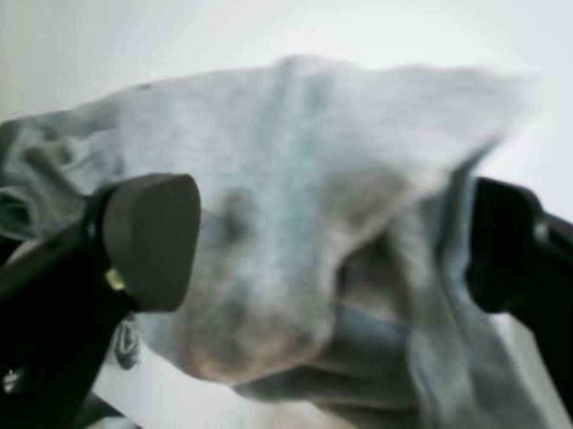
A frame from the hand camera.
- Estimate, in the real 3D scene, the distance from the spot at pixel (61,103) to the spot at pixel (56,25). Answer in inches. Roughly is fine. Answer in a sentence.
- The spot at pixel (61,103) and the spot at pixel (56,25) sit about 3 inches from each other.
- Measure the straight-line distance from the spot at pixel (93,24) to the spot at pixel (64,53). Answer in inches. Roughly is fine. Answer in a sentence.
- A string stretched from the spot at pixel (93,24) to the spot at pixel (64,53) would measure 3 inches.
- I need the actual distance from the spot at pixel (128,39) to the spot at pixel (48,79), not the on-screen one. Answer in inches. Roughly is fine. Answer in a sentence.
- As the crow flies, the spot at pixel (128,39) to the spot at pixel (48,79) is 8 inches.
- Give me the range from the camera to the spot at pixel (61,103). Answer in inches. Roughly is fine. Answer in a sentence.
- Looking through the camera, the spot at pixel (61,103) is about 15 inches away.
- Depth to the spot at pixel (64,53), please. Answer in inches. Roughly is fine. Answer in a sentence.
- Looking through the camera, the spot at pixel (64,53) is about 14 inches away.
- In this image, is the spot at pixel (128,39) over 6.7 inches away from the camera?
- Yes
